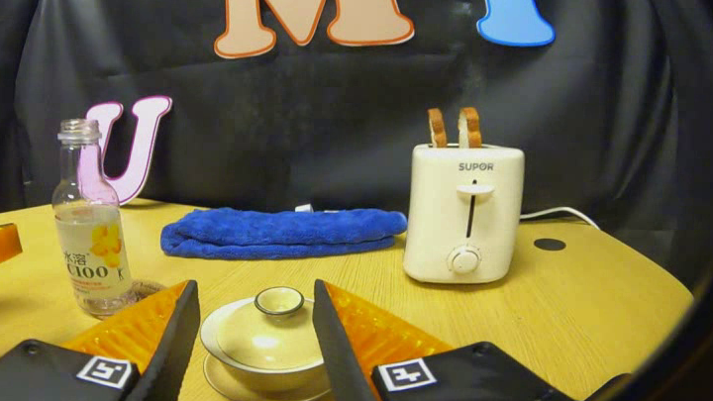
- In terms of distance from the camera, by what margin does the surface at <342, 202> exceed the lidded teacup at <266, 346>? Answer in centimeters.
- That's about 51.6cm.
- From the camera, how far is the surface at <381, 335>? Answer in centimeters.
- The surface at <381, 335> sits about 10.9cm away.
- What's the depth to the surface at <7, 164>? Answer in centimeters.
- Estimated at 60.3cm.
- Depth-wise, which is further back, the surface at <284, 131> or the surface at <373, 223>?
- The surface at <284, 131> is farther.
- Is it the surface at <68, 31> or the surface at <61, 350> that's farther from the camera?
- Looks like the surface at <68, 31>.
- Judging from the image, how far is the surface at <284, 131> from the lidded teacup at <266, 346>? Answer in centimeters.
- Straight line: 54.6cm.
